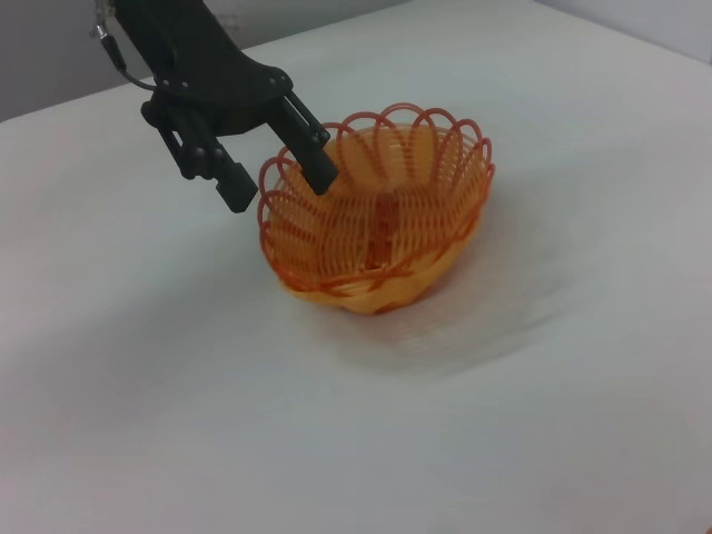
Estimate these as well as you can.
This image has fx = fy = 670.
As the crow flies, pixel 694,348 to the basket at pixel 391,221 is 0.178 m.
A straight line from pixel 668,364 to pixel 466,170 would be 0.164 m long.
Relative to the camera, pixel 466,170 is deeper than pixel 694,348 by 0.100 m.
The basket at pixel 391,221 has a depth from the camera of 0.407 m.
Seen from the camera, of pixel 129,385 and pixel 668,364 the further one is pixel 129,385.
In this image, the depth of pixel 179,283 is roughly 0.423 m.
